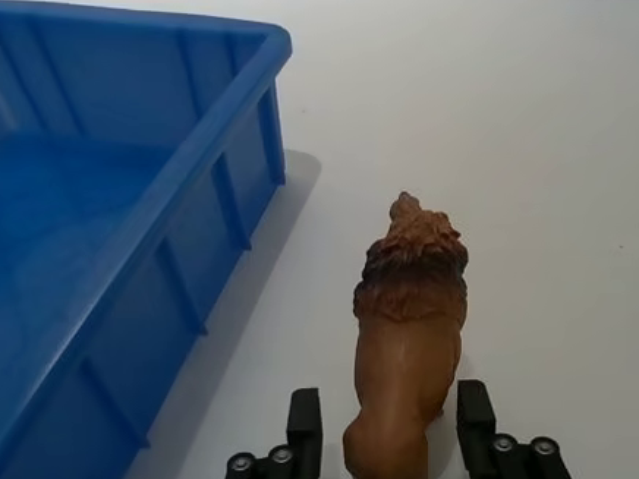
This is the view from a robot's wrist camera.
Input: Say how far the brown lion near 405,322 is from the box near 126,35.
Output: 19.6 cm.
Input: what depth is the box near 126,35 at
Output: 27.2 cm.
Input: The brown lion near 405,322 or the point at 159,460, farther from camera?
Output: The point at 159,460.
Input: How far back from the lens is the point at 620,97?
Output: 34.0 cm.
